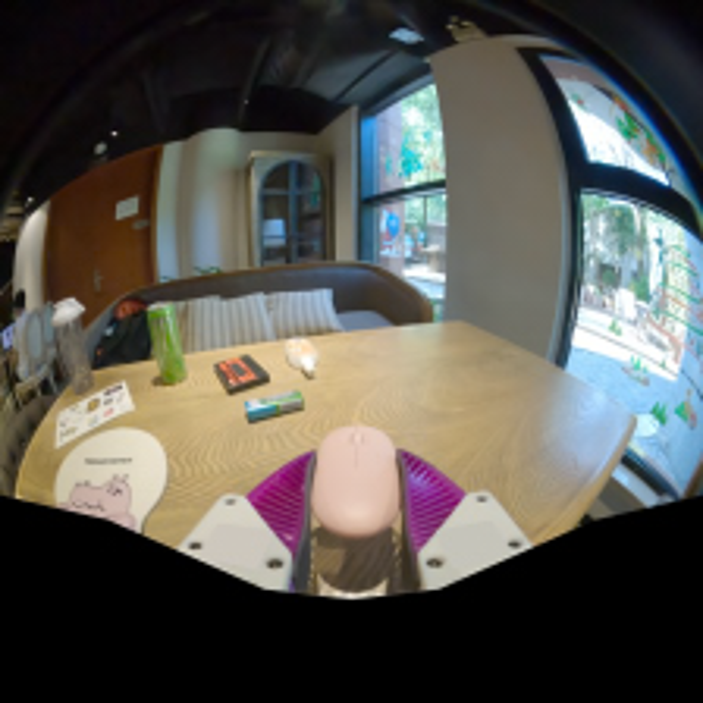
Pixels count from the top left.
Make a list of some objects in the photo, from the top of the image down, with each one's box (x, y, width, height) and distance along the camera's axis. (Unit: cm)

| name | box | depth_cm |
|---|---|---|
| glass door cabinet | [248, 154, 85, 113] | 231.5 |
| brown leather sofa | [85, 260, 348, 98] | 154.1 |
| striped cushion | [267, 289, 78, 50] | 127.8 |
| striped cushion | [176, 295, 100, 60] | 114.2 |
| green bottle | [148, 304, 40, 82] | 39.7 |
| blue green box | [245, 389, 59, 32] | 36.3 |

